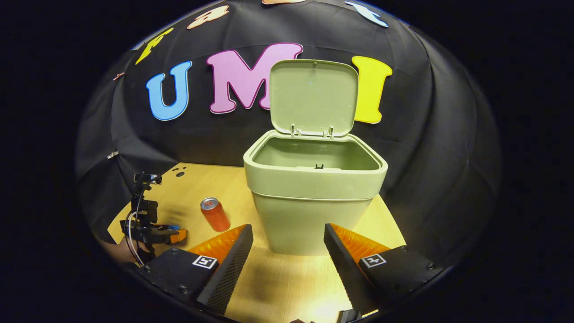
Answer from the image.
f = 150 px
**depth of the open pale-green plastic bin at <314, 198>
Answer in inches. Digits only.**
6.5

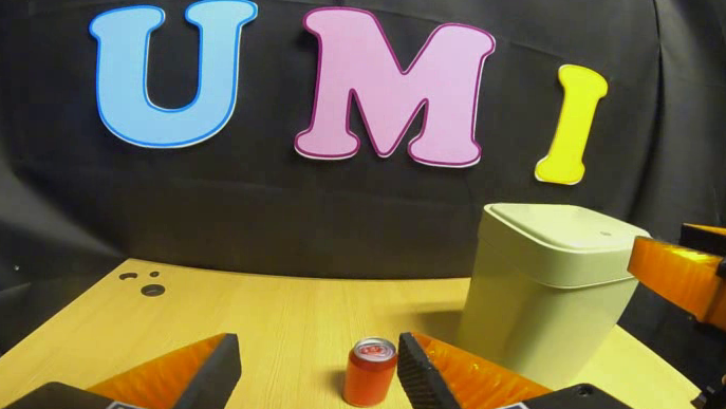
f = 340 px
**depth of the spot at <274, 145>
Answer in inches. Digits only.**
23.2

